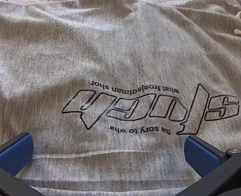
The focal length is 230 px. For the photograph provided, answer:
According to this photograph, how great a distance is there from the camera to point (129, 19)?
0.262m

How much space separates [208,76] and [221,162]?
0.134m

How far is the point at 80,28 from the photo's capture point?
9.02 inches

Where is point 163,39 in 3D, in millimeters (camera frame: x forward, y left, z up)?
(243, -47, 62)

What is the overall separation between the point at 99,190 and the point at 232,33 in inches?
9.96

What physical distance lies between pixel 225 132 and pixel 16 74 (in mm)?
178

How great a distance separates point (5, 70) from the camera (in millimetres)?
189

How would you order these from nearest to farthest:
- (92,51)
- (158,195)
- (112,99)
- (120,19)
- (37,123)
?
(158,195) < (37,123) < (112,99) < (92,51) < (120,19)

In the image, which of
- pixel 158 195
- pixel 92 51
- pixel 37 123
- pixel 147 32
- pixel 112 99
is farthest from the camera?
pixel 147 32

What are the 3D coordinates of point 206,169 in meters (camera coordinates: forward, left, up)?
(0.105, -0.042, -0.035)

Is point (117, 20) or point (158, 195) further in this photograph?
point (117, 20)

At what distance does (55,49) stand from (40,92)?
0.056m

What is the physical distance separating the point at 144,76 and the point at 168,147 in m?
0.067

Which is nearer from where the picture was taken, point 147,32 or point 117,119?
point 117,119

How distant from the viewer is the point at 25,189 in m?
0.064

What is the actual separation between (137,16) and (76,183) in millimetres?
198

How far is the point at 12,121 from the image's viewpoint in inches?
6.11

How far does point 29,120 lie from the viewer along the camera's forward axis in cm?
15.7

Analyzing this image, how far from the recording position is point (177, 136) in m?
0.165

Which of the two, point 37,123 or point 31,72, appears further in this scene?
point 31,72

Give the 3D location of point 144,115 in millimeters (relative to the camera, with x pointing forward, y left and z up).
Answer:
(174, -17, -13)

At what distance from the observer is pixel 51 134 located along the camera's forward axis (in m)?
0.154

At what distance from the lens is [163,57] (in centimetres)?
22.2
